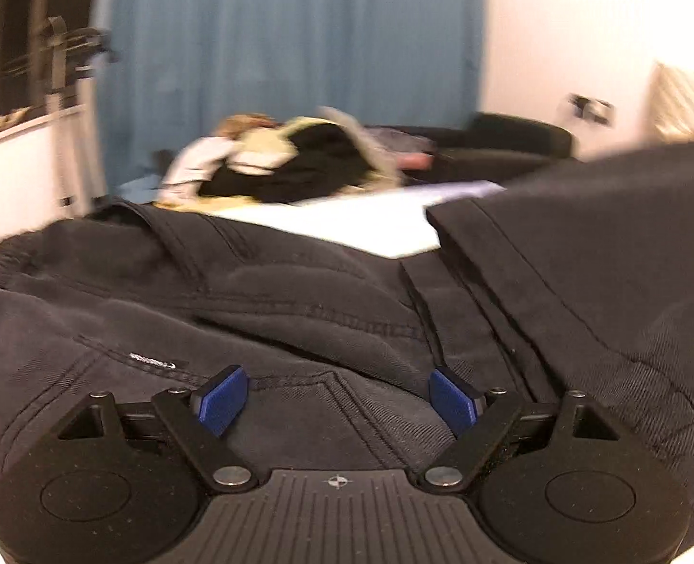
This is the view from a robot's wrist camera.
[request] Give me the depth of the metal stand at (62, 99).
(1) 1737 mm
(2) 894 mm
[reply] 2
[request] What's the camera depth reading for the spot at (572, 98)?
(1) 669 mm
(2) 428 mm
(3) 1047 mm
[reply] 3
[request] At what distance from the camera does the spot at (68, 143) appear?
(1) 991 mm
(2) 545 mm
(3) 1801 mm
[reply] 1
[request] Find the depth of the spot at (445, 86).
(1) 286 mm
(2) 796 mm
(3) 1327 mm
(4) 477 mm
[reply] 3
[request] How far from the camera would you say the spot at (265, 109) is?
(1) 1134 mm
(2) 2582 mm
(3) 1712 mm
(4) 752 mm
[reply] 1
